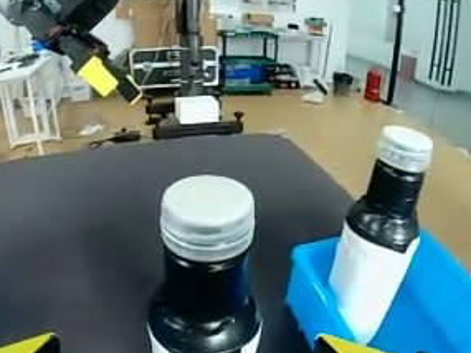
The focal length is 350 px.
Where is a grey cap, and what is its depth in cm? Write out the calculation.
Pixel: (209, 211)
Edge pixels: (161, 218), (253, 218)
Size in pixels = 253 - 161 = 92 px
Physical size ≈ 3.7 cm
Distance = focal length · physical size / size in pixels = 350 · 3.7 / 92 = 14.1 cm
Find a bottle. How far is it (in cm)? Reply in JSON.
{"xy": [380, 230], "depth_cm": 22.9}
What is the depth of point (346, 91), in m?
3.927
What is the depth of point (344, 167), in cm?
231.1
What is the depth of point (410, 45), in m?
3.127
